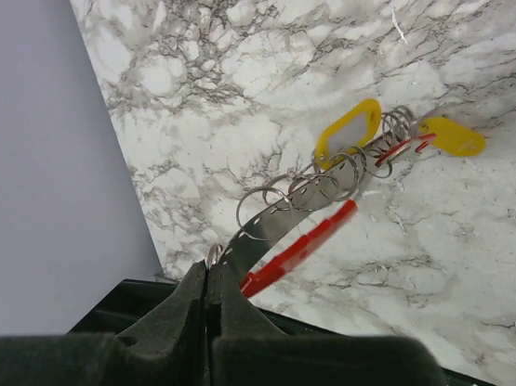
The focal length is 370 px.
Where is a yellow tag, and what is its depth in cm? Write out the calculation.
Pixel: (455, 138)
Opposite edges: (421, 123), (481, 151)
Apparent size = √((481 − 421)² + (151 − 123)²) = 66 px
True size ≈ 4.4 cm
Depth = focal length × true size / apparent size = 370 × 4.4 / 66 = 24.7 cm
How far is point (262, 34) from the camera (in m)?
0.35
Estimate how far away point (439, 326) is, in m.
0.33
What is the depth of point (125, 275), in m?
0.75
